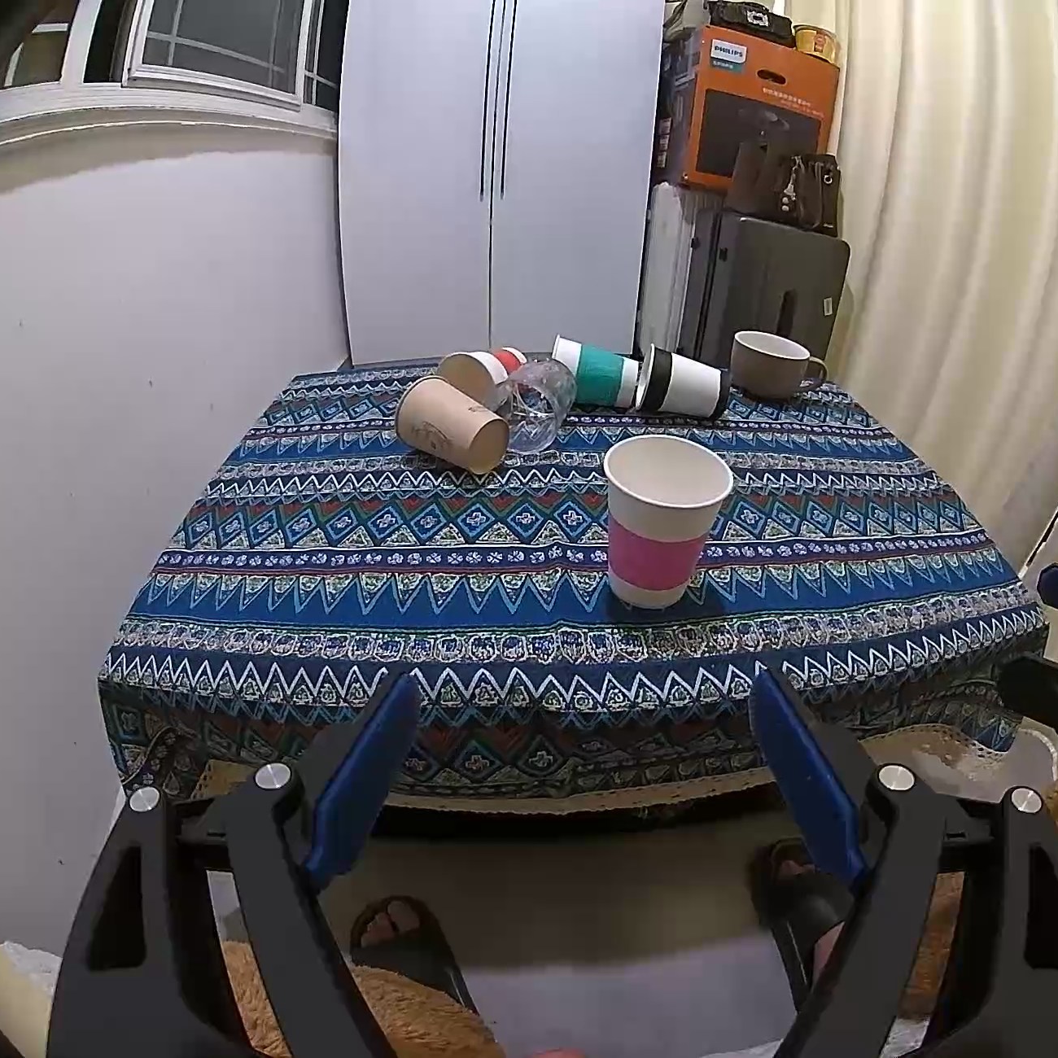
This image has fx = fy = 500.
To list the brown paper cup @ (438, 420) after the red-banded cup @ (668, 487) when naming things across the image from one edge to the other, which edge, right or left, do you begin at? right
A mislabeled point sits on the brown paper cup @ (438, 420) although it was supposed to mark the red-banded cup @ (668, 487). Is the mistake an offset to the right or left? left
